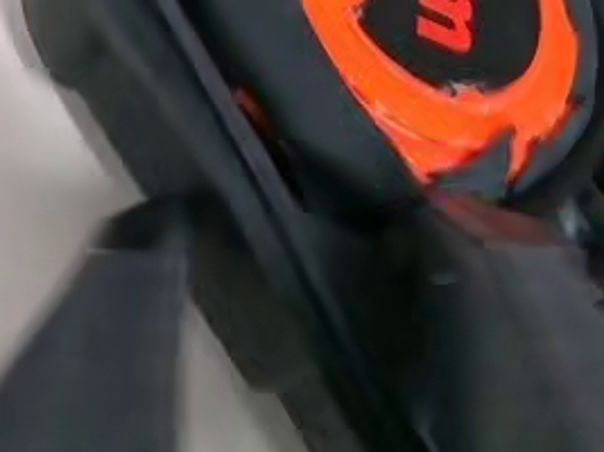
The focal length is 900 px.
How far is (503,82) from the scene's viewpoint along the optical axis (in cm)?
10.7

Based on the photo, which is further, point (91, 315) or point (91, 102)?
point (91, 102)

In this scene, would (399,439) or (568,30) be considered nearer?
(399,439)

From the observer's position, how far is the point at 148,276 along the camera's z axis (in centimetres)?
7.8

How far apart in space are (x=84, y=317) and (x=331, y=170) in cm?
3.1

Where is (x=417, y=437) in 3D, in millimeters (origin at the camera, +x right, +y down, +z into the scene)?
(11, 21, 89)

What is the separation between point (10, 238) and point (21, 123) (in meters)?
0.015

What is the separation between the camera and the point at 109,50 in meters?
0.089

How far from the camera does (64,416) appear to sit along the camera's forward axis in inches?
2.49

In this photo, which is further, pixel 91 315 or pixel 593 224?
pixel 593 224

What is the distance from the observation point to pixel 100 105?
10.4cm

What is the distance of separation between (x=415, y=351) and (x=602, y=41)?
0.063m

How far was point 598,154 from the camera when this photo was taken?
0.384 ft

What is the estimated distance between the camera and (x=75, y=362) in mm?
68

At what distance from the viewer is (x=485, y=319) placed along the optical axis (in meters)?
0.079

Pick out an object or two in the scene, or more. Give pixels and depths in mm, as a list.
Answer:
- tape measure (433, 7): 105 mm

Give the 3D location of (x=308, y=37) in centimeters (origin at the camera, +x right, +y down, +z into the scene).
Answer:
(0.1, -2.0, 9.3)

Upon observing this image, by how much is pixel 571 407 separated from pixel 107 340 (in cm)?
3.5
